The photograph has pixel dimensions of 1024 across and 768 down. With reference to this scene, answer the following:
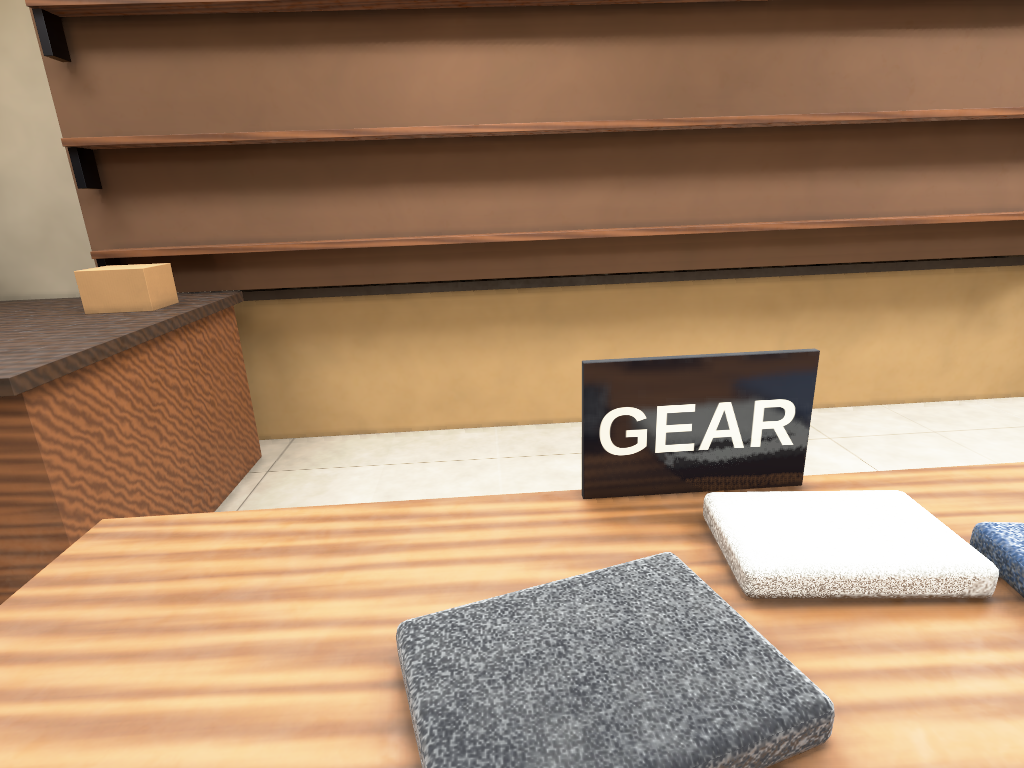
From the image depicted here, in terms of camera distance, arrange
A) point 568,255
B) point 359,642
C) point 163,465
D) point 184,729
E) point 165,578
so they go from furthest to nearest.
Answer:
point 568,255 > point 163,465 > point 165,578 > point 359,642 > point 184,729

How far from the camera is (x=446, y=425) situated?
338.4 centimetres

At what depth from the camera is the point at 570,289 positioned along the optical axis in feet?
10.434

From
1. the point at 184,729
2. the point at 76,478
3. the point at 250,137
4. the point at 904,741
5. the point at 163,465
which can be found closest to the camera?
the point at 904,741

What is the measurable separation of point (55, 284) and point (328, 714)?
3505 mm

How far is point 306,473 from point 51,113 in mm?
2199

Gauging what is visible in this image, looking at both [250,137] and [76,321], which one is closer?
[76,321]

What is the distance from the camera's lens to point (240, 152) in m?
2.761

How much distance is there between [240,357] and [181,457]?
29.47 inches

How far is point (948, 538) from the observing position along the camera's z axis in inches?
28.54

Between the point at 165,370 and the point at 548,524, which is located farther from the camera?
the point at 165,370

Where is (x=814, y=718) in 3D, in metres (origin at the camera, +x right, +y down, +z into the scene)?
(0.264, 0.292, 0.493)

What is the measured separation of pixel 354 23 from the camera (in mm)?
2625

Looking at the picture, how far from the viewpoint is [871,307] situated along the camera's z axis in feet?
10.883

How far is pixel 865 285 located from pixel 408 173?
104.41 inches

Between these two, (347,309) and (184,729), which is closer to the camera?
(184,729)

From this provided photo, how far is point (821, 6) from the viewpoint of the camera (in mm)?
2718

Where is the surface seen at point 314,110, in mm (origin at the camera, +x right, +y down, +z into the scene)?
(-953, -1320, 2725)

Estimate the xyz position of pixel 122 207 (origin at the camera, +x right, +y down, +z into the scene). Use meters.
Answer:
(-1.935, -0.877, 2.805)

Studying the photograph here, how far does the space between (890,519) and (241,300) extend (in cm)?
291.1

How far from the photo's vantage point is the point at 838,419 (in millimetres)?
3316

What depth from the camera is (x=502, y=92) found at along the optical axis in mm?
2749

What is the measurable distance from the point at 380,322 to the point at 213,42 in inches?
59.10
